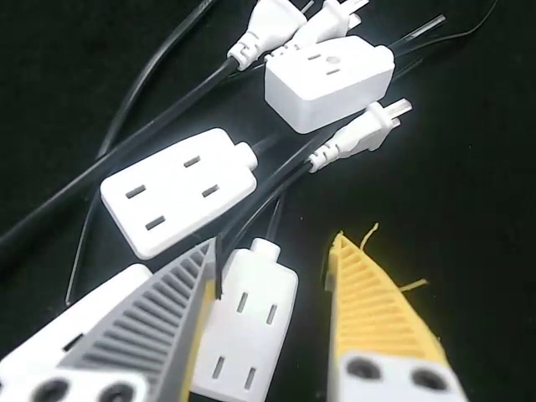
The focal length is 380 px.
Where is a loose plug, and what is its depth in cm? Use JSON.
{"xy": [361, 134], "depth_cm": 16.0}
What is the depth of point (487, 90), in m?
0.22
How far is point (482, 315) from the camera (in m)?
0.18
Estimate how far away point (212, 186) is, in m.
0.14
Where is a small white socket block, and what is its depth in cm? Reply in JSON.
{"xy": [247, 327], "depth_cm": 13.0}
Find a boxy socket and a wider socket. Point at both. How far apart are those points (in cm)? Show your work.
Boxy socket: pixel (330, 74), depth ≈ 14.8 cm
Wider socket: pixel (180, 188), depth ≈ 13.2 cm
Difference in the image plane ≈ 7.0 cm
Depth difference = 14.8 - 13.2 = 1.6 cm
Straight-line distance = sqrt(difference in the image plane^2 + depth difference^2) = sqrt(7.0^2 + 1.6^2) = 7.2 cm
